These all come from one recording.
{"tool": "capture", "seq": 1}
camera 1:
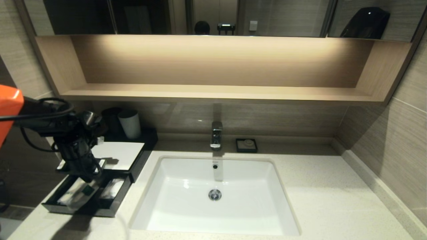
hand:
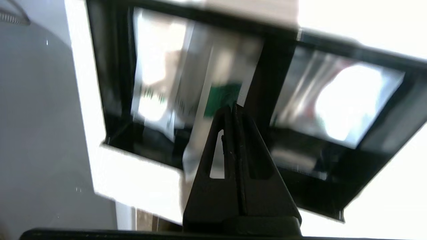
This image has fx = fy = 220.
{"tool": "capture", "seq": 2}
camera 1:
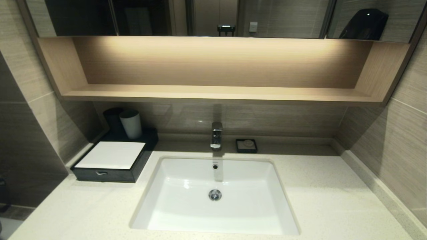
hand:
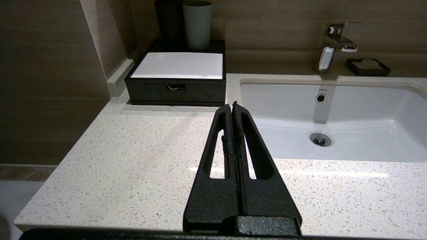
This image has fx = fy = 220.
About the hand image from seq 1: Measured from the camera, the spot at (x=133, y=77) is 181 millimeters away.
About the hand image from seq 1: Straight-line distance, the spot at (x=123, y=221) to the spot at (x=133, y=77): 742 millimeters.
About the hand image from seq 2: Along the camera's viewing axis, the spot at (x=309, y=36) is 639 millimeters out.
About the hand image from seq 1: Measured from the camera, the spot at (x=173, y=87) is 168 millimeters away.
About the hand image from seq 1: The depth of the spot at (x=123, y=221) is 762 millimeters.
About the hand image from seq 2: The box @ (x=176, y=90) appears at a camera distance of 466 millimeters.
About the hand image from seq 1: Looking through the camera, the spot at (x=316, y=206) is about 177 millimeters away.
